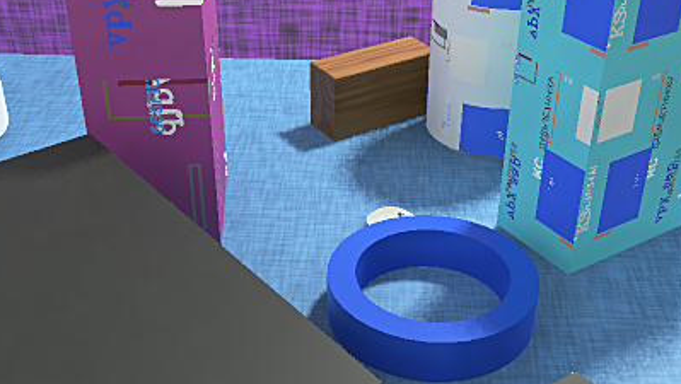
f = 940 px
depth of the jar located at x=480, y=24
Give it in centimetres.
Answer:
55.1
Is the box located at x=149, y=38 nearer the camera than the spot at pixel x=349, y=364 is? True or false?
Answer:
false
Tell me the distance from the viewpoint to the spot at pixel x=308, y=335. Give it in centimetres.
Answer:
32.4
Work out how far the spot at pixel x=425, y=19 is from the camera's viewpoint. Give it in centimetres.
Answer:
102.7
Say how much deeper the spot at pixel x=62, y=45 sits than the spot at pixel x=297, y=296. Give it in centimetres.
Answer:
58.0
Find the distance between the spot at pixel x=101, y=45 and the camera. Give it in centimetres.
Answer:
44.5
The spot at pixel x=333, y=260 — depth, in centimetres?
Answer:
46.6
